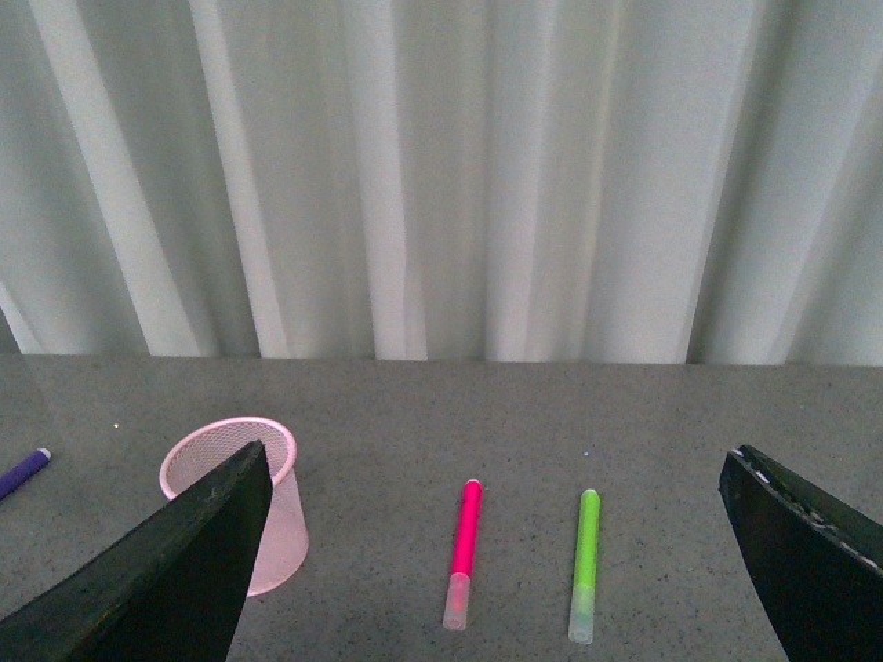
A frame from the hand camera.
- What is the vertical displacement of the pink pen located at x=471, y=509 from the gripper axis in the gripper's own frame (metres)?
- 0.267 m down
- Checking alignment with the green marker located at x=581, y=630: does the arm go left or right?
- Right
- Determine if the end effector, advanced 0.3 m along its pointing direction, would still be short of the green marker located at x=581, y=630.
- No
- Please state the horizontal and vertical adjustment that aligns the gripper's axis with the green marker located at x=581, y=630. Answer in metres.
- 0.083 m right, 0.275 m down
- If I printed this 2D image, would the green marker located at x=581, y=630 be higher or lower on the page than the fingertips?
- Lower
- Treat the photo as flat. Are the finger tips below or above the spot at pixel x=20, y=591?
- Above
